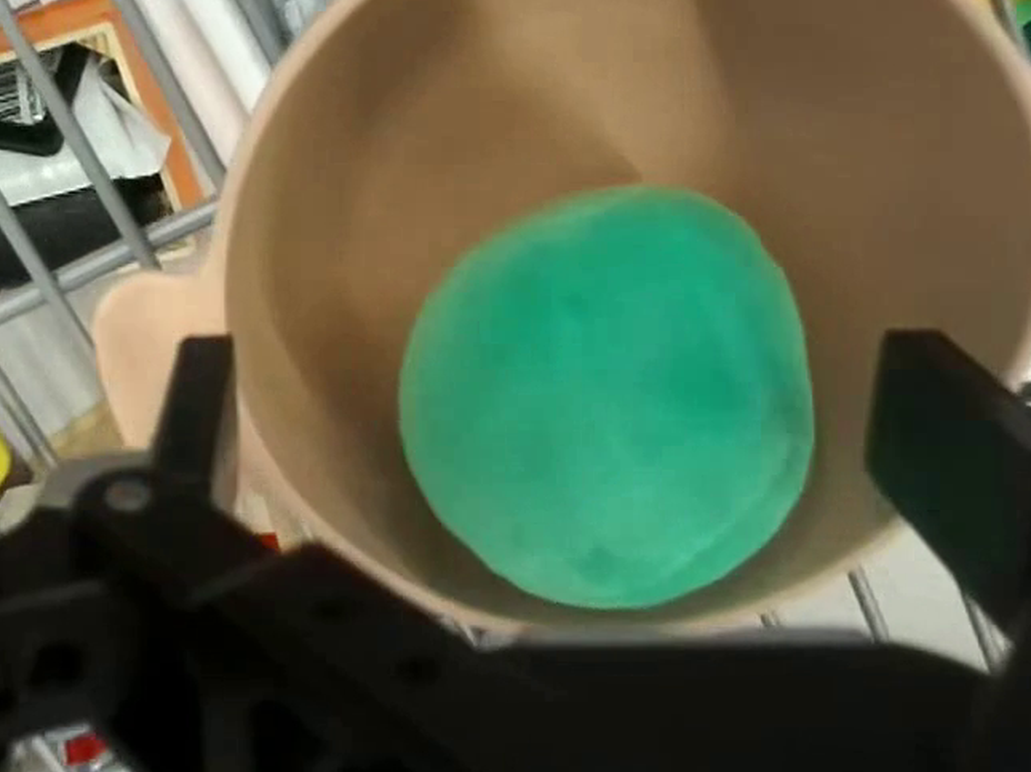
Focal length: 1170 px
| the tan-pink bowl at <654, 24> distance to camera | 18.8 cm |
| estimated width of the green toy at <608, 398> | 6.8 cm |
| the green toy at <608, 398> z distance from camera | 18.4 cm |
